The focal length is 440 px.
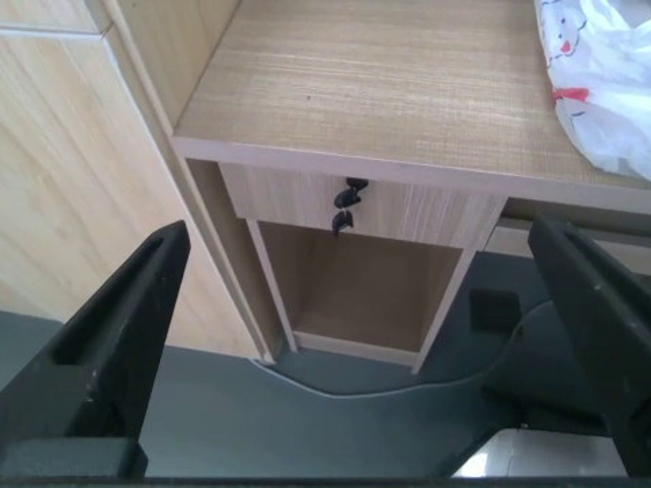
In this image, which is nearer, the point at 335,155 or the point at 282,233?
the point at 335,155

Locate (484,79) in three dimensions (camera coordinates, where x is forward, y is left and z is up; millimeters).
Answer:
(444, -153, 159)

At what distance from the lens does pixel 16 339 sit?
42.66 inches

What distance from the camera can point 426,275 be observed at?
0.970 metres

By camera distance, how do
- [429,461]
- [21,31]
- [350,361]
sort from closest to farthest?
[21,31] < [429,461] < [350,361]

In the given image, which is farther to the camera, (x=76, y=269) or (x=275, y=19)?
(x=76, y=269)

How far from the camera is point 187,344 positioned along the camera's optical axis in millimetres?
914

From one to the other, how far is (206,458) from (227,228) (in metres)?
0.580

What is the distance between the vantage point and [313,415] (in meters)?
0.953

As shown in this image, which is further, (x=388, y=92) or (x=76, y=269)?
(x=76, y=269)

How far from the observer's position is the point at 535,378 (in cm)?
97.6

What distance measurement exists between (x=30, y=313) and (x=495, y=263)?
1073 millimetres

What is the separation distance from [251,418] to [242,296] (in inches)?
15.26

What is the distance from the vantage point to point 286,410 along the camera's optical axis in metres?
0.960

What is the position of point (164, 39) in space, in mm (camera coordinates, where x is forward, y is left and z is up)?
(385, 138, 175)

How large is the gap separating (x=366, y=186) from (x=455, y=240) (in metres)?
0.127

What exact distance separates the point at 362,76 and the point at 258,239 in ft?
0.841

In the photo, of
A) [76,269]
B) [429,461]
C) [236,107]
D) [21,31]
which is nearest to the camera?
[21,31]

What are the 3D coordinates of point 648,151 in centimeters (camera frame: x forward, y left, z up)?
(34.9, -24.5, 7.1)

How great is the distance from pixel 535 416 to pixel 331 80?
83.0cm

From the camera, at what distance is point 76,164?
45.4 centimetres

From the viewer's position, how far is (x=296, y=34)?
0.492 meters

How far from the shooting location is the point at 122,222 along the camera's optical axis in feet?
1.773
